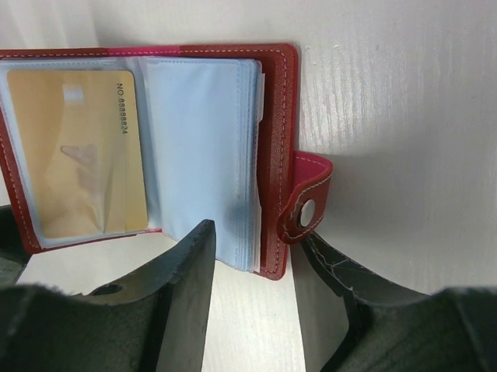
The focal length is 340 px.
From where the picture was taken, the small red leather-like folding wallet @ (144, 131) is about 16.5 cm away.
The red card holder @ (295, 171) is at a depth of 13.9 cm.
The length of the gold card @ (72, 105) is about 7.9 cm.
